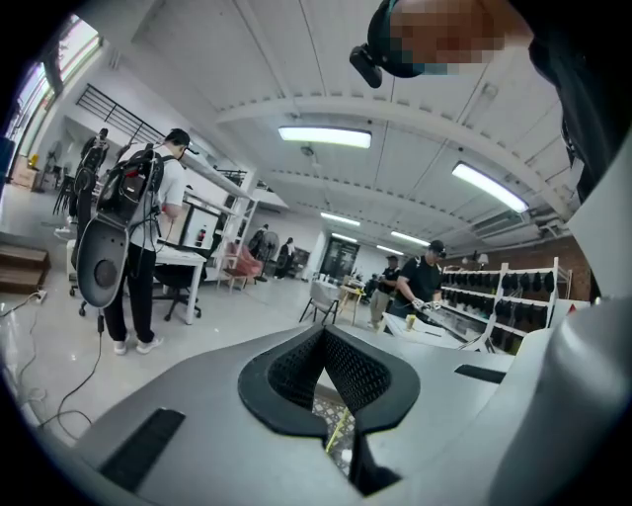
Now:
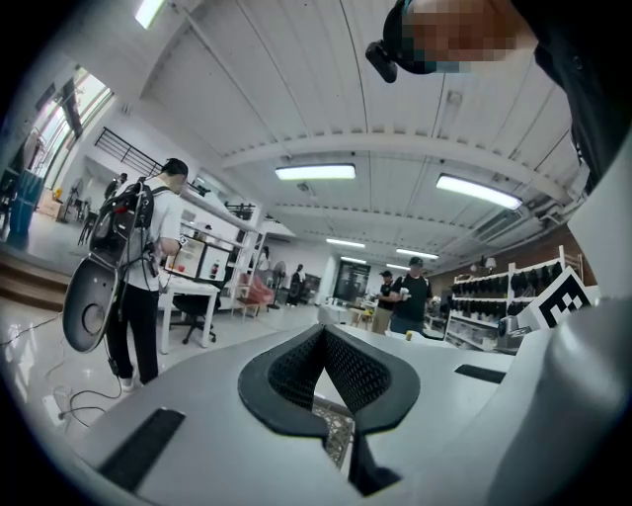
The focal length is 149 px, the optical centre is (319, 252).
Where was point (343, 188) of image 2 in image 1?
[348, 159]
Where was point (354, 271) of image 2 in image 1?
[342, 249]
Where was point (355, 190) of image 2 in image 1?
[361, 163]
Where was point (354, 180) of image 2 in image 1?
[365, 151]
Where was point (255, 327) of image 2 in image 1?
[242, 300]
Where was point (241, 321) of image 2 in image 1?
[228, 294]
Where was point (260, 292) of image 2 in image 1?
[248, 263]
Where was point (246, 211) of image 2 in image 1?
[236, 178]
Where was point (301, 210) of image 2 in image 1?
[298, 179]
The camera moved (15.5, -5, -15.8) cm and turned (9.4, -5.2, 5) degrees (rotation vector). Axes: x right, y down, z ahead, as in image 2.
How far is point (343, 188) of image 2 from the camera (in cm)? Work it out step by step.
In image 1: (348, 159)
Lens distortion: too large to triangulate
Depth ≈ 251.1 cm
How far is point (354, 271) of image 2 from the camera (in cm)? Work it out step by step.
In image 1: (342, 249)
Lens distortion: small
Without the rotation = (342, 249) rotated by (-9.4, 5.2, -5) degrees = (357, 271)
Parallax in x = 357 - 354 = 3 px, too small to triangulate
Depth ≈ 498.3 cm
